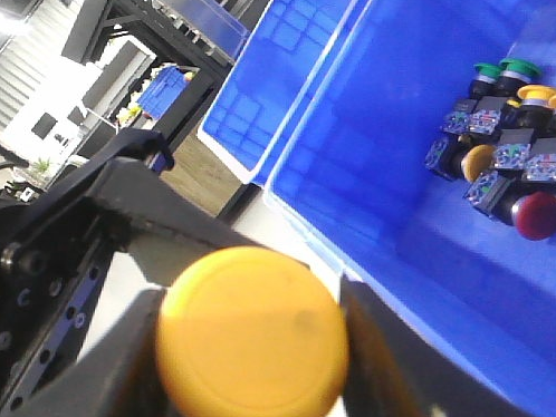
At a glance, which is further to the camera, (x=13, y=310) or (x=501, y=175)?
(x=501, y=175)

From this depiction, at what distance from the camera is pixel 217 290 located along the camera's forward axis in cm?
10.8

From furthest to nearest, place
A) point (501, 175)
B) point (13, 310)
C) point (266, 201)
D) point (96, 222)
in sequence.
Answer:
1. point (266, 201)
2. point (501, 175)
3. point (96, 222)
4. point (13, 310)

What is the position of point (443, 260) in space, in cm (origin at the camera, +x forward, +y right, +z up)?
(53.5, 15.5, -4.8)

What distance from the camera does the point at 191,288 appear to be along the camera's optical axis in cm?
10.8

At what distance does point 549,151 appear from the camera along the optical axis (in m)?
0.450

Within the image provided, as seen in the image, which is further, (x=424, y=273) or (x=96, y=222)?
(x=424, y=273)

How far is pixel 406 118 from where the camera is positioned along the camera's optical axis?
1.889 feet

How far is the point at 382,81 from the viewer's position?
1.830 ft

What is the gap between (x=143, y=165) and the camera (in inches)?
7.44

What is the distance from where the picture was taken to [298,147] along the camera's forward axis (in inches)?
21.64

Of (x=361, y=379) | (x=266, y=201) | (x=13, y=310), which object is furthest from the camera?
(x=266, y=201)

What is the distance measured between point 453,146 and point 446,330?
0.946 feet

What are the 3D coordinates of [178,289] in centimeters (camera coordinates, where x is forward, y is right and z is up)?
(10.8, -2.0, -1.6)

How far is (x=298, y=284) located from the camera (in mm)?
112

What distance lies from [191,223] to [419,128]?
0.457 meters

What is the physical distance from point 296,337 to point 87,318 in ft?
0.341

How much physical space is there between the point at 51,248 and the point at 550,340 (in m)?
0.363

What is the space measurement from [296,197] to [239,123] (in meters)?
0.451

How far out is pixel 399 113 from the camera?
571mm

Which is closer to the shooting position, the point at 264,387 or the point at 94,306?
the point at 264,387

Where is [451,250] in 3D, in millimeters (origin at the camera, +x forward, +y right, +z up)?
(532, 162, -39)
